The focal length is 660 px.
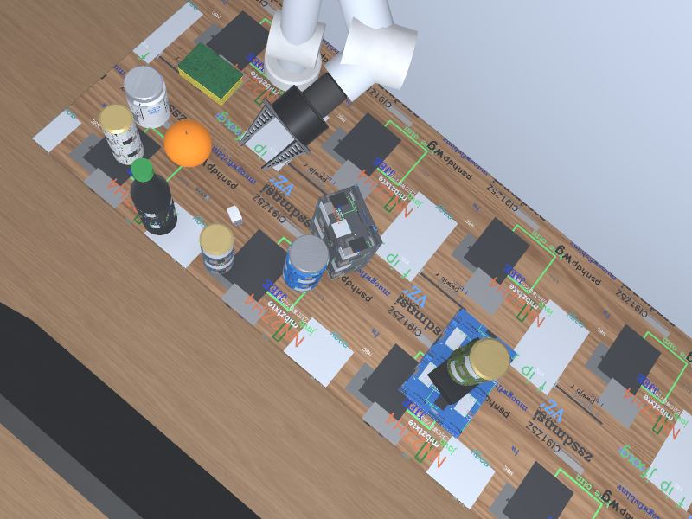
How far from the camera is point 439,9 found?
1363mm

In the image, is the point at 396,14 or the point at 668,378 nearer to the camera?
the point at 668,378

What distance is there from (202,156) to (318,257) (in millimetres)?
291

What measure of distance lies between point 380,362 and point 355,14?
1.906ft

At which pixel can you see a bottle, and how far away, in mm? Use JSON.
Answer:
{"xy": [152, 198], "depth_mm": 1000}

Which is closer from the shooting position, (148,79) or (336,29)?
(148,79)

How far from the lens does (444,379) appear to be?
111.8 cm

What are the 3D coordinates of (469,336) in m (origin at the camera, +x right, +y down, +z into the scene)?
(0.221, 0.139, 1.176)

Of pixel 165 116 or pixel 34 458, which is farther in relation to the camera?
pixel 34 458

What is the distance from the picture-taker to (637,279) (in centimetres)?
163.7

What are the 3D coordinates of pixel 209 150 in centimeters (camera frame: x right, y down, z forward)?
(-24.0, -19.2, 115.6)

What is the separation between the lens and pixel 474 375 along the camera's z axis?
1.021m

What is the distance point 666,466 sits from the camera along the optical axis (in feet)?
3.890

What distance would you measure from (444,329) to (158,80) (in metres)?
0.655

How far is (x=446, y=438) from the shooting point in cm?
113.7

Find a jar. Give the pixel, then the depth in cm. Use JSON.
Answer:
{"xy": [147, 97], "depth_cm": 109.5}

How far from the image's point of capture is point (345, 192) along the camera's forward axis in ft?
3.454

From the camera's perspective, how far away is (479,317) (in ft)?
3.947

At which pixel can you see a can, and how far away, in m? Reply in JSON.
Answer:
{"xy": [121, 133], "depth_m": 1.052}

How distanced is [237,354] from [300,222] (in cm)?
74.8
